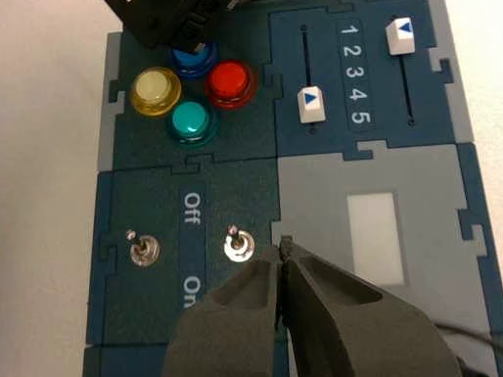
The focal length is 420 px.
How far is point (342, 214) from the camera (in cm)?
22.4
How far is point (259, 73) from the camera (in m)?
0.253
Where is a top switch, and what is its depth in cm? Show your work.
Pixel: (238, 247)
Edges: (235, 262), (243, 231)
Apparent span = √((243 − 235)² + (262 − 231)²) = 32 px
Physical span ≈ 1.7 cm
Depth = focal length × physical span / apparent span = 420 × 1.7 / 32 = 22.3 cm
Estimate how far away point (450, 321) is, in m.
0.202
